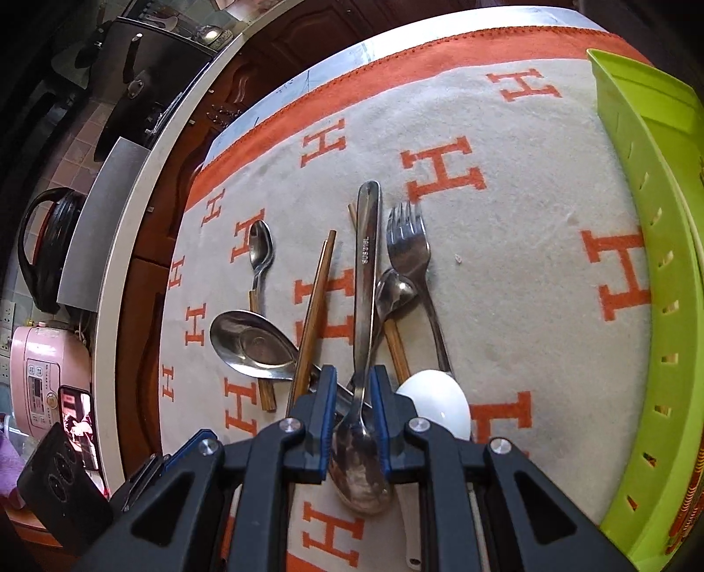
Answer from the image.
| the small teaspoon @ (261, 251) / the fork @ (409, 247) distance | 4.9 in |
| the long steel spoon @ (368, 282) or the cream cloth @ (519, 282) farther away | the long steel spoon |
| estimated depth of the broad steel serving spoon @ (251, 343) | 6.5 in |
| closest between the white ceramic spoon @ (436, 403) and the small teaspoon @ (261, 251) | the white ceramic spoon |
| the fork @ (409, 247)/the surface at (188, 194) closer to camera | the fork @ (409, 247) |
